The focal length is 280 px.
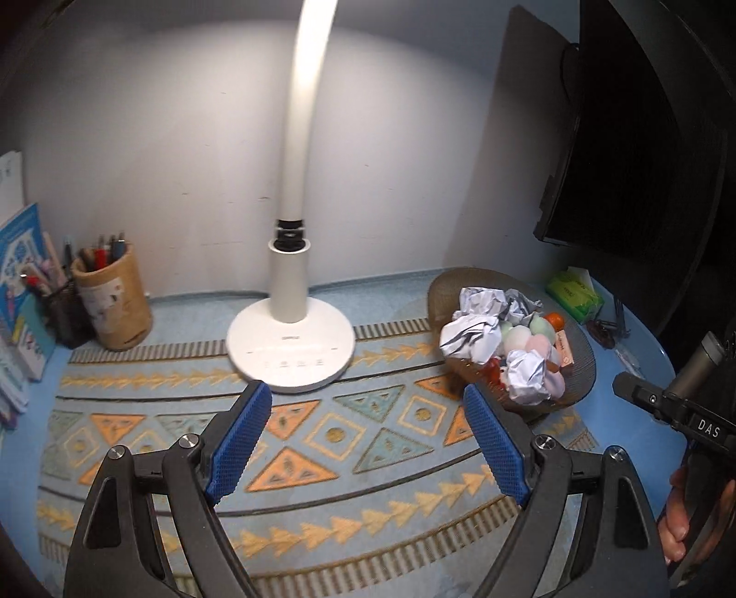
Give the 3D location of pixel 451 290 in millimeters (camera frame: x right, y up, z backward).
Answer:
(131, 25, -411)

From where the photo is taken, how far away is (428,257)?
0.47m

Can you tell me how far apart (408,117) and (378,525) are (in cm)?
46.0

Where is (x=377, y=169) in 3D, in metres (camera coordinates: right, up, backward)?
(0.017, 0.186, -0.350)

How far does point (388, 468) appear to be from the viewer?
24.2 cm

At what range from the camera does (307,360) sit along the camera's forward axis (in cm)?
31.4

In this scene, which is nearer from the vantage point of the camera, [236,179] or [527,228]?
[236,179]

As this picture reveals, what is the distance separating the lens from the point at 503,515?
7.91 inches

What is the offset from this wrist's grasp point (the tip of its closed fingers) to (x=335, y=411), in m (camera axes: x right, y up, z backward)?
(-0.031, -0.076, -0.156)

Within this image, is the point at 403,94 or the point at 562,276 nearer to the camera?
the point at 403,94

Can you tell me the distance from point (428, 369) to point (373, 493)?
0.18 meters

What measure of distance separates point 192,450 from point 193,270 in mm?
358

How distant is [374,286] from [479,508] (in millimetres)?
359

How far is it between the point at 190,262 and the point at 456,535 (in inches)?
17.90

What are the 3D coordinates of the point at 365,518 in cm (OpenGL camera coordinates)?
(0.0, -18.5, -19.8)

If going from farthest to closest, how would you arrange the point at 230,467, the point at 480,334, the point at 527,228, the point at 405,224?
the point at 527,228 → the point at 405,224 → the point at 480,334 → the point at 230,467

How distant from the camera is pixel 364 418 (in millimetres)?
285

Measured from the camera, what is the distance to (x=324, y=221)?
1.229 ft

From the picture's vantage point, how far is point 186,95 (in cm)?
20.8

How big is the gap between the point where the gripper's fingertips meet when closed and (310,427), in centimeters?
17.0

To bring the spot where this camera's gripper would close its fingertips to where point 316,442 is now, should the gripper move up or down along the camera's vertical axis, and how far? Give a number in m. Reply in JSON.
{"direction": "down", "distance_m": 0.099}

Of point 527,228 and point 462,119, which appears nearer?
point 462,119

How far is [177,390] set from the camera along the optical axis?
261 millimetres

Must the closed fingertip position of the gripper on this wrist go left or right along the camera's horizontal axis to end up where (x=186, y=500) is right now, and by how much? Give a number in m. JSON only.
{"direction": "left", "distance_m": 0.042}

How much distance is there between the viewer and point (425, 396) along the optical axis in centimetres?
32.0

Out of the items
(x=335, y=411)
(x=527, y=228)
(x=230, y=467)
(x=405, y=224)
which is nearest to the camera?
(x=230, y=467)

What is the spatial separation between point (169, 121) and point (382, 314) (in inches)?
15.91
